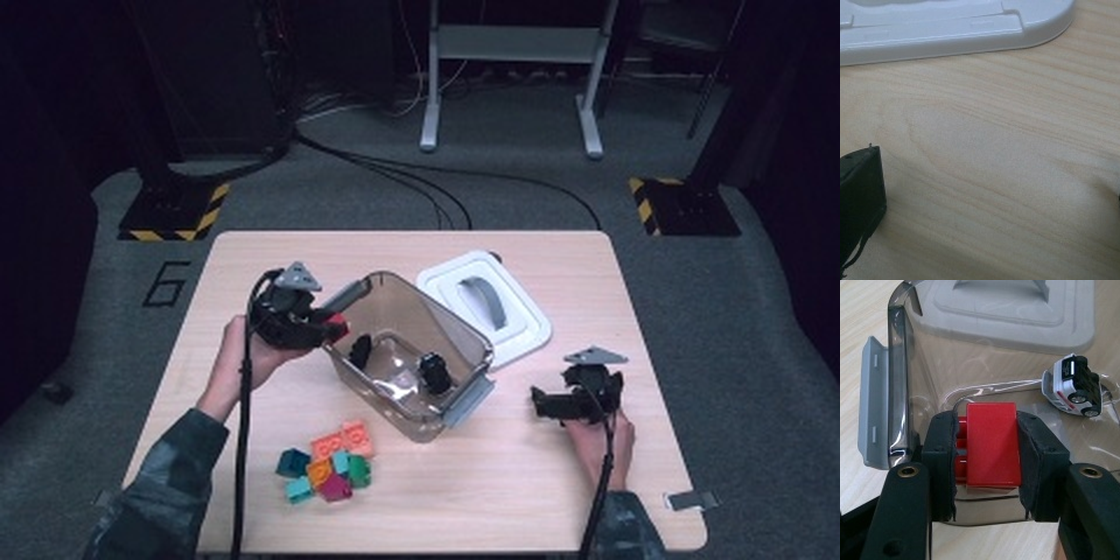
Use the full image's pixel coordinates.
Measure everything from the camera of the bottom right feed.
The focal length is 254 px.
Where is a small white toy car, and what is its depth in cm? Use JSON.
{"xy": [1073, 385], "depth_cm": 21.5}
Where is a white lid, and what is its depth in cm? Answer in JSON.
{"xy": [1007, 309], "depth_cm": 32.1}
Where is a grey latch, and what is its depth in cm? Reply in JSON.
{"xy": [874, 399], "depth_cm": 15.3}
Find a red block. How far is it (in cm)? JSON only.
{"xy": [993, 442], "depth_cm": 10.2}
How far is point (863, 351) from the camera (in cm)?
16.8
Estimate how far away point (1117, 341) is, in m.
0.307
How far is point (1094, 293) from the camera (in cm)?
33.5
